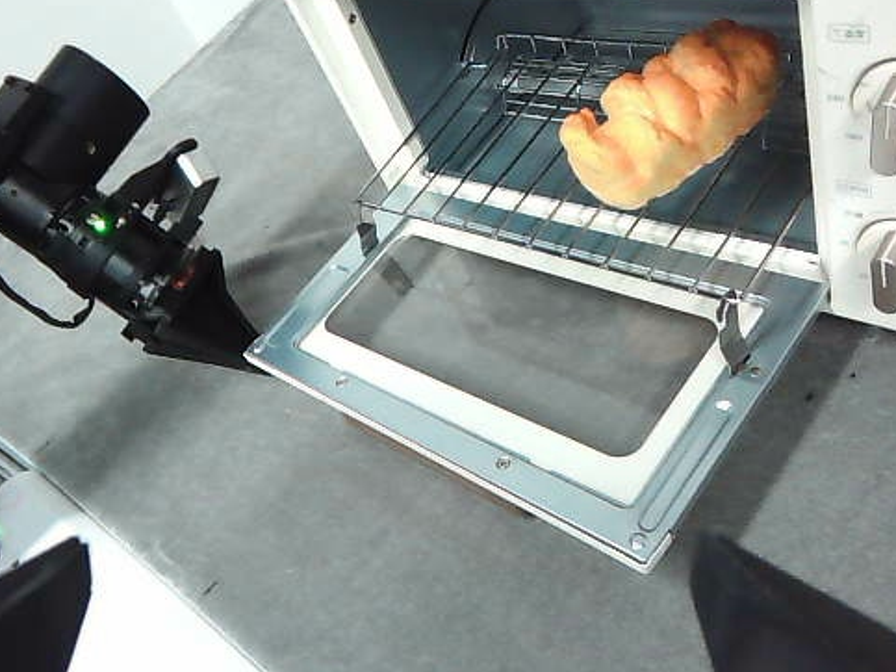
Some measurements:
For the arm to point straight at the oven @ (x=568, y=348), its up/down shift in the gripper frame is 0.097 meters down.
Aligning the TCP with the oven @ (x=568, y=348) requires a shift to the right.
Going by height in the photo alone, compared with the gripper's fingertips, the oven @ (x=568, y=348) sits higher.
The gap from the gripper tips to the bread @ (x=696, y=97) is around 0.336 meters.
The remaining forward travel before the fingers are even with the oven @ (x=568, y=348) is 0.351 meters.
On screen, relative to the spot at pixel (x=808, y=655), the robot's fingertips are higher.
